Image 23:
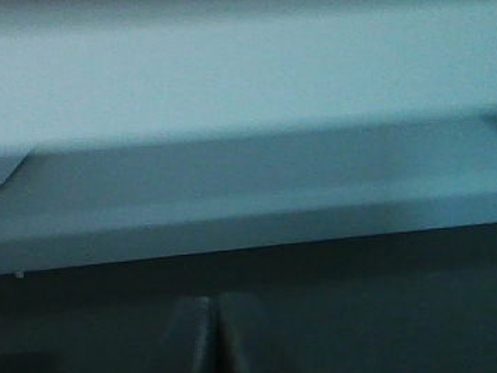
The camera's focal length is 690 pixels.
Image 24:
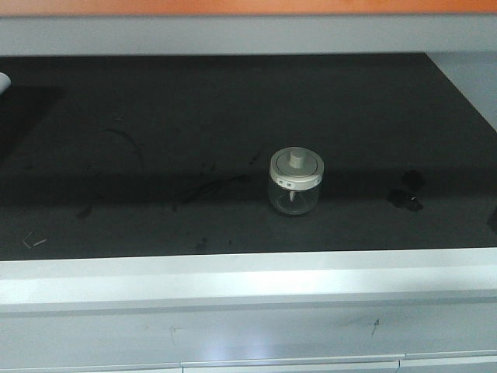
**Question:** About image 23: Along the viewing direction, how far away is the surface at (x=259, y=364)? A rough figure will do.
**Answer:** 0.09 meters

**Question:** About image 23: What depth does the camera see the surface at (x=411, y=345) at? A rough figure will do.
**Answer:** 0.68 meters

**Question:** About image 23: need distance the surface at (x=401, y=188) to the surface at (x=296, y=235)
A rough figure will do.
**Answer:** 0.16 meters

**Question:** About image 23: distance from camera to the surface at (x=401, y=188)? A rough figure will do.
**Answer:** 0.98 meters

